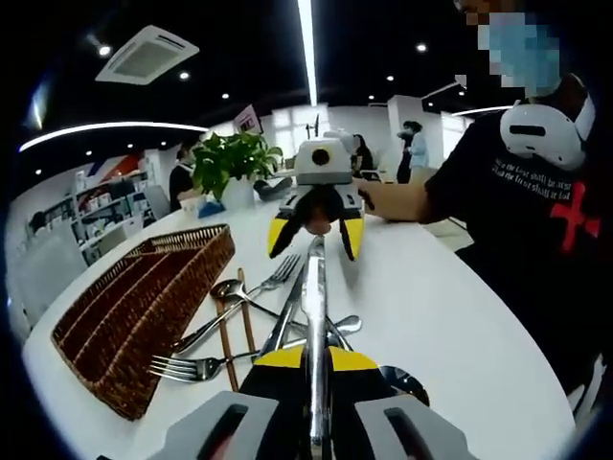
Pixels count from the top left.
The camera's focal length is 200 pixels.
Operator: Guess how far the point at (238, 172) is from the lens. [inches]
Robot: Around 25.8 inches
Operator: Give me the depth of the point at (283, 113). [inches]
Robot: Around 161.1 inches
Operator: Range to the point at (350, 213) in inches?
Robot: Around 9.2 inches
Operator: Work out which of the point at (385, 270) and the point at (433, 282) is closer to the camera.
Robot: The point at (433, 282)
